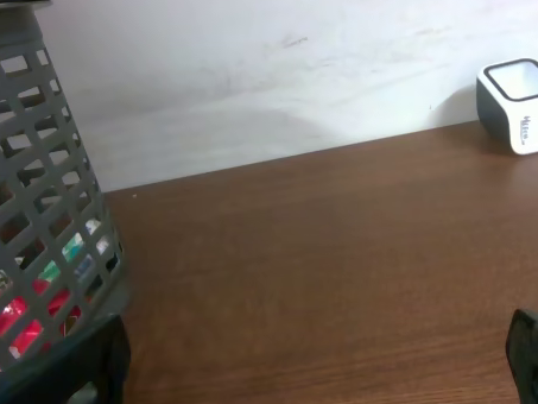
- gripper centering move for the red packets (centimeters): left: 20.9; down: 13.6
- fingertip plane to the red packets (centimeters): 12.9
